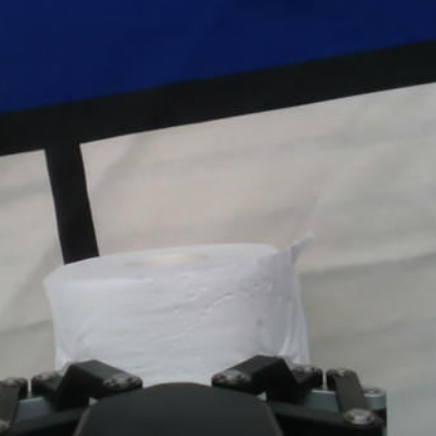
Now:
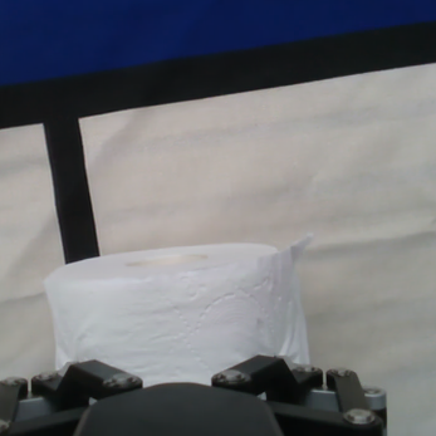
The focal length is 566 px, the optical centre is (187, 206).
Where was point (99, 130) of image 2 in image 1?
[101, 155]
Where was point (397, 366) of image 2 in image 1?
[405, 388]
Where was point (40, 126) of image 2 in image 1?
[42, 152]
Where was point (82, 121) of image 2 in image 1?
[83, 146]
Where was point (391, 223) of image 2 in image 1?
[397, 244]
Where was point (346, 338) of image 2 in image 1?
[353, 361]
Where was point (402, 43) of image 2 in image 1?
[406, 62]
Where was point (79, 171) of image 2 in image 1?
[82, 197]
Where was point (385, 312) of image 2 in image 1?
[392, 334]
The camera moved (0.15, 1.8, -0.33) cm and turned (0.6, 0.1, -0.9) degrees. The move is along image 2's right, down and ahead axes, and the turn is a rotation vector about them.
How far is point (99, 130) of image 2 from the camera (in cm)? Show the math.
In image 1: (101, 155)
Lens distortion: small
Corrected for the turn = (101, 155) rotated by (-0.6, -0.1, 0.9) degrees = (101, 160)
Shift in y = 160 - 130 = 30 px
Pixels from centre = 160 - 206 = -46 px
Depth = (focal length * move down - pixels from centre * move ahead) / shift = (566 * 1.8 - (-46) * (-0.33)) / 30 = (1018.8 - 15.18) / 30 = 1003.62 / 30 = 33.5 cm
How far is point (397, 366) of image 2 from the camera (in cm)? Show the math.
In image 1: (405, 388)
Lens distortion: small
Corrected for the turn = (405, 388) rotated by (-0.6, -0.1, 0.9) degrees = (402, 398)
Shift in y = 398 - 366 = 32 px
Pixels from centre = 398 - 206 = 192 px
Depth = (focal length * move down - pixels from centre * move ahead) / shift = (566 * 1.8 - 192 * (-0.33)) / 32 = (1018.8 - (-63.36)) / 32 = 1082.16 / 32 = 33.8 cm
